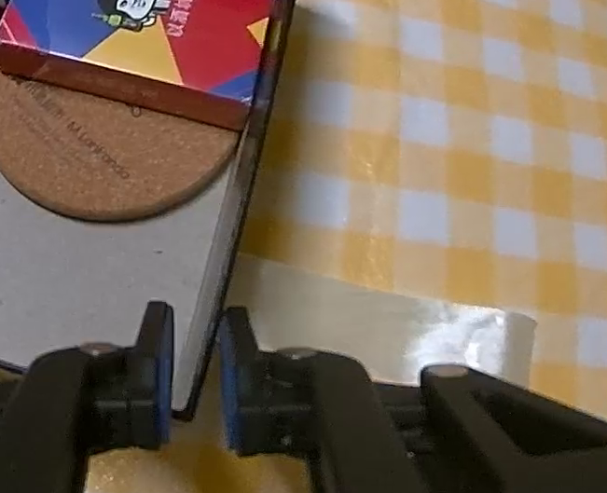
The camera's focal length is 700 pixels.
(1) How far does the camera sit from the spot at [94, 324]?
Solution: 0.192 m
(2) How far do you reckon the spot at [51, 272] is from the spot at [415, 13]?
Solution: 0.161 m
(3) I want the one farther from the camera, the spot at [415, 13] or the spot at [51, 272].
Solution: the spot at [415, 13]
